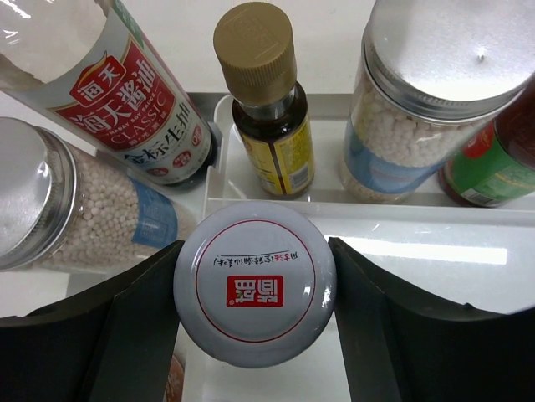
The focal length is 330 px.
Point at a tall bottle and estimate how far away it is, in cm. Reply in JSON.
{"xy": [78, 62], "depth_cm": 12.3}
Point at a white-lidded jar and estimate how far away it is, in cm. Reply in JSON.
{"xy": [255, 285], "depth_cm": 10.8}
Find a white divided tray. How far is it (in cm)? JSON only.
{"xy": [465, 255], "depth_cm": 22.8}
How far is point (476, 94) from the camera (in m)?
0.102
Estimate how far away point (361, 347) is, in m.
0.097
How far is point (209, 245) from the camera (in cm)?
11.5
